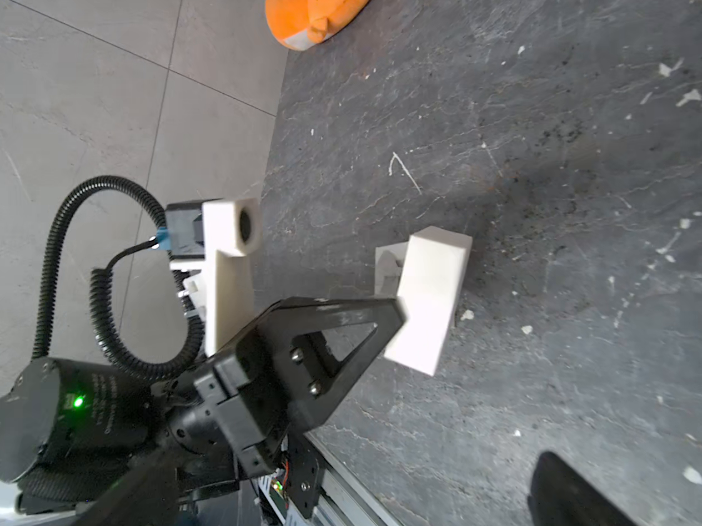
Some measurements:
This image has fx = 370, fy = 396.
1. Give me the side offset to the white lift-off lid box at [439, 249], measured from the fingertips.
Right: 42 mm
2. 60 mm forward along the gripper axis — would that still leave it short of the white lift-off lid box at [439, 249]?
Yes
